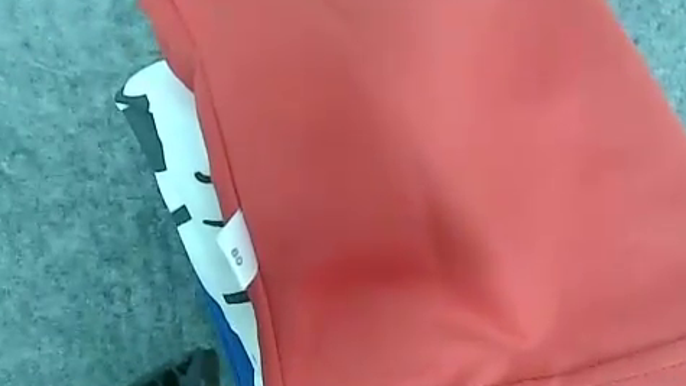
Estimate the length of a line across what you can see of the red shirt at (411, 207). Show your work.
Real size ≈ 13.3 cm
Opposite edges: (257, 251), (682, 130)
Size in pixels = sqrt((682 - 257)^2 + (251 - 130)^2) = 442 px
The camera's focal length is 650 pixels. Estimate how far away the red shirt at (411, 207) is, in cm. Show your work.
Depth = focal length * real size / size in pixels = 650 * 13.3 / 442 = 19.6 cm
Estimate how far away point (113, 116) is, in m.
0.240
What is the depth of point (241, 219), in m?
0.175
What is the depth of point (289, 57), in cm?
18.0
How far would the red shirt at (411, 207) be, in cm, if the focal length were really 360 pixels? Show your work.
Depth = focal length * real size / size in pixels = 360 * 13.3 / 442 = 10.8 cm
